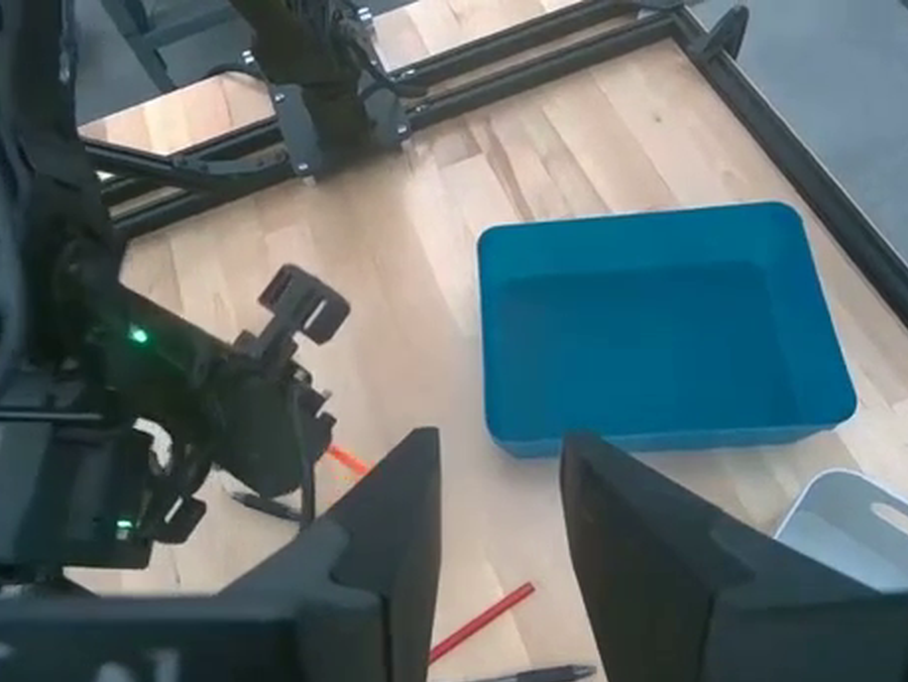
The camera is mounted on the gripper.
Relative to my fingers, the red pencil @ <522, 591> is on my right.
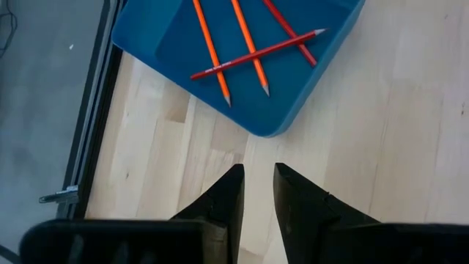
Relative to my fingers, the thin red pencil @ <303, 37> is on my right.
